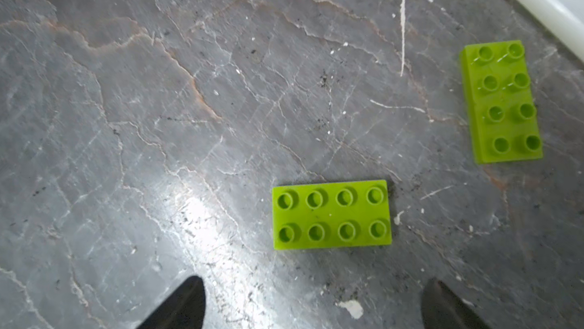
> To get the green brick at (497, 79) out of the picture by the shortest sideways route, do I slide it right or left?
right
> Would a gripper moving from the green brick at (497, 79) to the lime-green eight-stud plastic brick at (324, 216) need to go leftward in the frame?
yes
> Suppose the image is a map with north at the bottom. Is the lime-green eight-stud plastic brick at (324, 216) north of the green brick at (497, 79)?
yes
